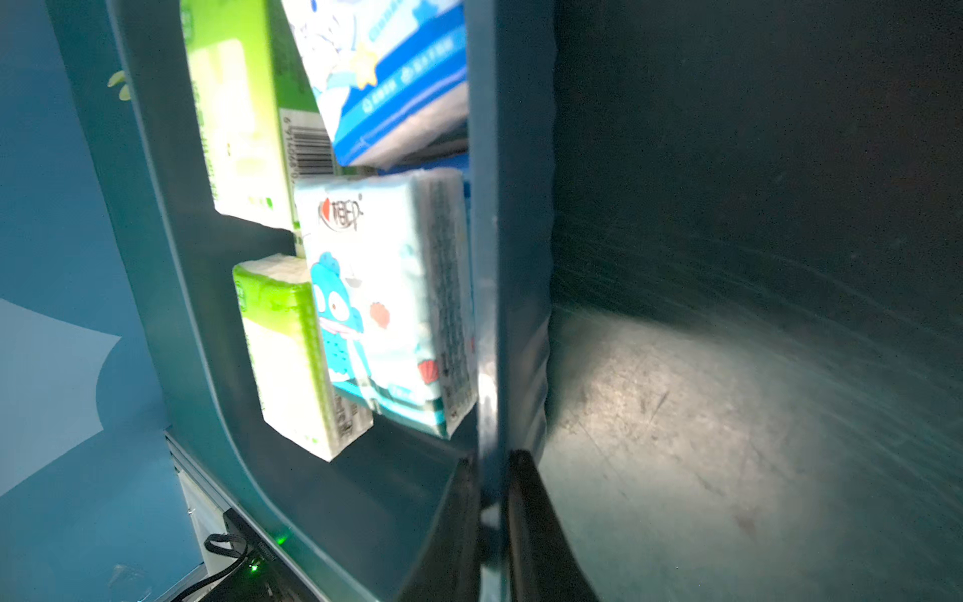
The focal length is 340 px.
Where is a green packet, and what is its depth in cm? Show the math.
Pixel: (302, 406)
Edges: (250, 261), (334, 455)
Size in the image = √((334 − 250)² + (455 − 261)²) = 211 px
True size ≈ 8.3 cm
Distance from the camera = focal length × true size / size in the image = 340 × 8.3 / 211 = 13.4 cm
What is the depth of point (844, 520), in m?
0.099
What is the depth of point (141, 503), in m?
0.503
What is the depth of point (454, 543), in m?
0.062
